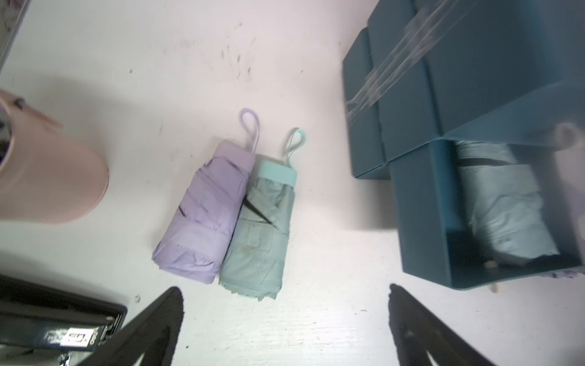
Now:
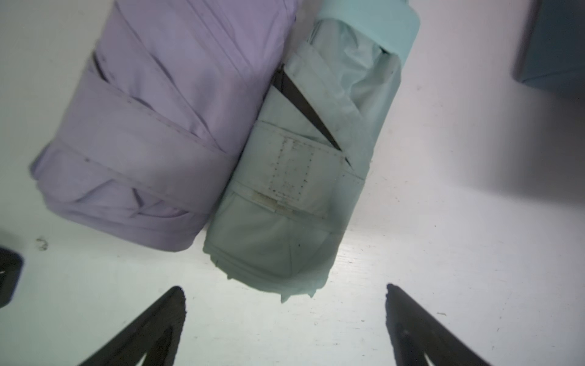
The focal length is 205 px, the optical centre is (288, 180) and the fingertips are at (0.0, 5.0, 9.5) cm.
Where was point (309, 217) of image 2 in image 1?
[264, 254]
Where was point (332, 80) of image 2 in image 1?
[265, 199]
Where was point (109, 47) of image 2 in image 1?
[186, 205]
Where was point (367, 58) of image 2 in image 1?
[278, 187]
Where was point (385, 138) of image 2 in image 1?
[300, 214]
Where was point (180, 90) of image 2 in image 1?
[210, 215]
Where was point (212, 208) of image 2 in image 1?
[222, 260]
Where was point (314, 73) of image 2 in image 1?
[258, 198]
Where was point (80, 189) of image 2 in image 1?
[175, 256]
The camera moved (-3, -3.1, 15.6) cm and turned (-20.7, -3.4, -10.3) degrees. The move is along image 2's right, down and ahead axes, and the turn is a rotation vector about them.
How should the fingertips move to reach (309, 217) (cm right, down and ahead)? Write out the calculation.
Same point in image 1: (264, 254)
Lens distortion: small, but non-square pixels can throw off triangulation
Depth by eye ≈ 10.2 cm
Right of the camera = (x − centre x) × depth / focal length = (309 − 288) × 10.2 / 205 = 1.0 cm
Down from the camera = (y − centre y) × depth / focal length = (217 − 180) × 10.2 / 205 = 1.8 cm
Offset = (right, down, depth) − fingertips = (1.0, 1.8, 10.2) − (0.0, 5.0, 9.5) = (1.0, -3.2, 0.7) cm
If I closed now, would that point be between the fingertips? no
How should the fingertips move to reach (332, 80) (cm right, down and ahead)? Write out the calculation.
Same point in image 1: (265, 199)
Lens distortion: small
Without the rotation = (265, 199) rotated by (20.7, 3.4, 10.3) degrees = (280, 120)
Parallax in x = 280 − 332 = -52 px
Pixels from centre = 280 − 288 = -8 px
Depth = (focal length × move right − pixels from centre × move ahead) / parallax = (205 × (-3) − (-8) × 15.6) / (-52) = (-615 − (-124.8)) / (-52) = -490.2 / (-52) = 9.4 cm
Right of the camera ≈ 2.0 cm
Down from the camera ≈ -4.3 cm
Offset = (right, down, depth) − fingertips = (2.0, -4.3, 9.4) − (0.0, 5.0, 9.5) = (2.0, -9.3, -0.1) cm
If I closed now, would that point be between the fingertips? no
